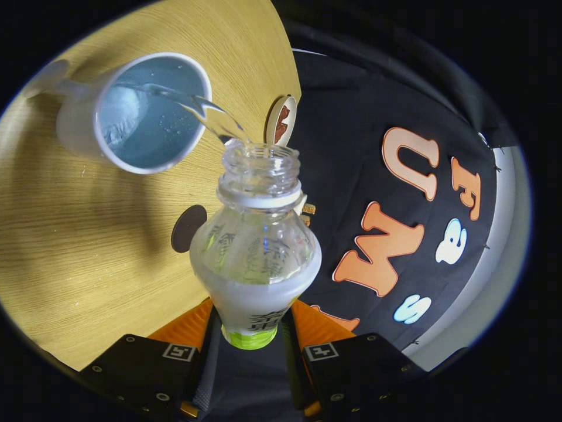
Input: Estimate the camera's range to the spot at (339, 319). I need it in cm. Tell me briefly.
Output: Approximately 69.8 cm.
Input: what is distance of the spot at (342, 108) to the camera
I need it in cm. Tell me briefly.
Output: About 72.6 cm.
Input: Estimate how far from the lens the spot at (158, 344) is. I need it in cm. Tell me briefly.
Output: Approximately 5.3 cm.
Input: Does the spot at (144, 293) appear closer to the camera than the spot at (374, 97) in this picture?
Output: Yes.
Input: Depth ordering question: the spot at (327, 205) in front of the spot at (205, 236) relative to the camera?
Output: No.
Input: What's the distance between the spot at (374, 97) and the spot at (205, 236) (cm)? Tell me briefly.
Output: 104.7 cm or so.
Input: Next, the distance between the spot at (327, 205) and the spot at (342, 108). I need it in cm. Tell me briefly.
Output: Roughly 52.3 cm.
